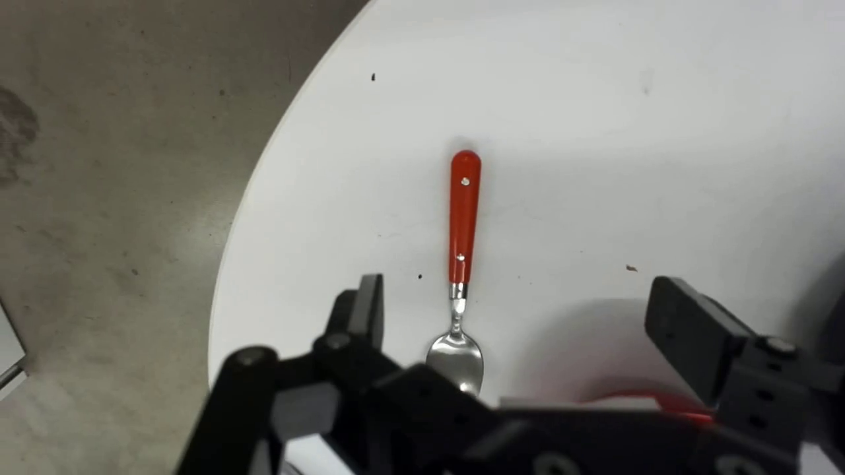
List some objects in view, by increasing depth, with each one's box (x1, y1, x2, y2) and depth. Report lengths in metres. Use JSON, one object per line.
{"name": "red object", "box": [448, 150, 481, 284], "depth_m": 0.276}
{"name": "red handled spoon", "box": [426, 150, 484, 395], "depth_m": 0.338}

